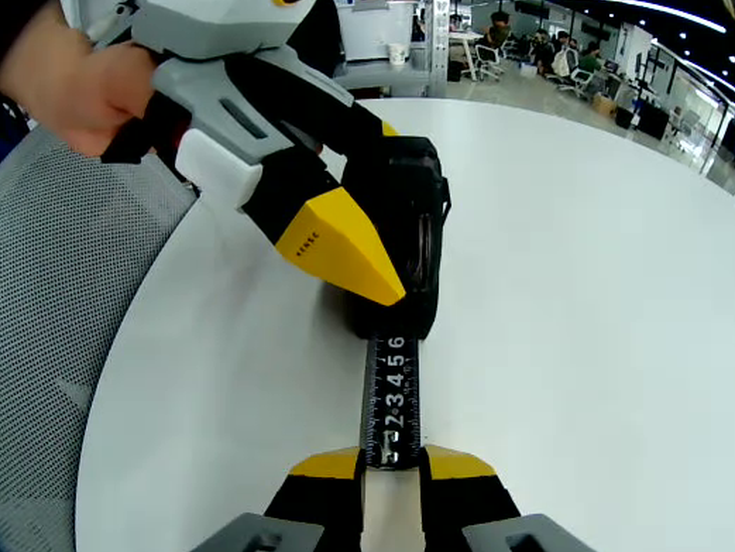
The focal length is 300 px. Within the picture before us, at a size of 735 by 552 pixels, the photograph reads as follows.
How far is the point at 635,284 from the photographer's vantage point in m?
0.162

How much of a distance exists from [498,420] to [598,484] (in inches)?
2.78

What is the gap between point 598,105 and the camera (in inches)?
110.77

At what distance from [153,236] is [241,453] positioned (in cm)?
24.3

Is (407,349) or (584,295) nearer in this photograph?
(407,349)

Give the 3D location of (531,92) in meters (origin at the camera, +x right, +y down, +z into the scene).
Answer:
(2.202, -2.645, 3.157)

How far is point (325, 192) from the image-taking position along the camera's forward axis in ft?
0.329

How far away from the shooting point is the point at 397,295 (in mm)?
110

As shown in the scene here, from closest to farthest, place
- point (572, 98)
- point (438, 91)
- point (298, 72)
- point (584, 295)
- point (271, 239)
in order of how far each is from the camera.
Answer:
point (271, 239), point (298, 72), point (584, 295), point (438, 91), point (572, 98)

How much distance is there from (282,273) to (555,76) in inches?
227.02

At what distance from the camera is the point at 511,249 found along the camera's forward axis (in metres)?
0.192

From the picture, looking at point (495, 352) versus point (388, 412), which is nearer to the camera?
point (388, 412)

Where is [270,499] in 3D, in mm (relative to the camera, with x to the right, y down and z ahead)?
(-47, 101, 105)

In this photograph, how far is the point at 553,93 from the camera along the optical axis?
10.594 ft

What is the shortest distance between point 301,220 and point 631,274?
0.239 m

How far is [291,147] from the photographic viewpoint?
0.326ft

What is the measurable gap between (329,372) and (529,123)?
43.2 cm

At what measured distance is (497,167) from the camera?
265mm

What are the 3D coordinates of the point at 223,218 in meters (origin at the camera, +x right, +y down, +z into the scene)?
(-0.132, -0.055, 0.250)

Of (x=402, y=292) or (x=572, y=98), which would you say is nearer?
(x=402, y=292)

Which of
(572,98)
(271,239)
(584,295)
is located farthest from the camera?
(572,98)

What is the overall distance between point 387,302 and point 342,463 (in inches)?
2.37

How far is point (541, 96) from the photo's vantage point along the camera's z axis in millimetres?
3048
